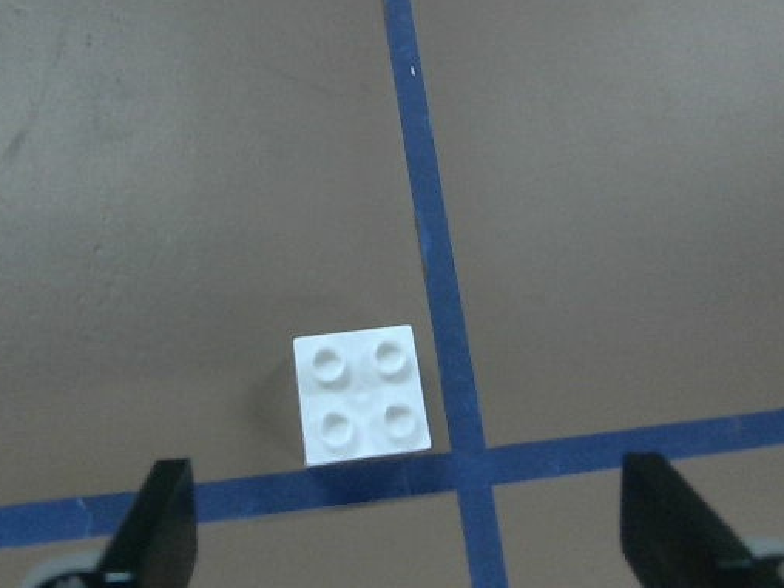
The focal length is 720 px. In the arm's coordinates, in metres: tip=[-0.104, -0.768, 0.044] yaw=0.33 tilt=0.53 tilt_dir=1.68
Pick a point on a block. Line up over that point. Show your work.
Block: at (363, 406)
Going straight down, the gripper lands at: (377, 485)
Offset right in the picture ≈ -0.006 m
Offset up in the picture ≈ 0.018 m
Picture right, in the arm's axes = (cos(yaw), sin(yaw)) = (cos(0.33), sin(0.33)) = (0.946, 0.324)
Picture up, in the arm's axes = (-sin(yaw), cos(yaw)) = (-0.324, 0.946)
Move = offset right · picture right + offset up · picture up = -0.006 · (0.946, 0.324) + 0.018 · (-0.324, 0.946) = (-0.012, 0.015) m
Target = tip + move = (-0.104, -0.768) + (-0.012, 0.015) = (-0.116, -0.753) m
Distance to move = √((-0.012)² + 0.015²) = 0.019 m
Lined up before moving (within 0.02 m)? 0.019 < 0.02, so yes
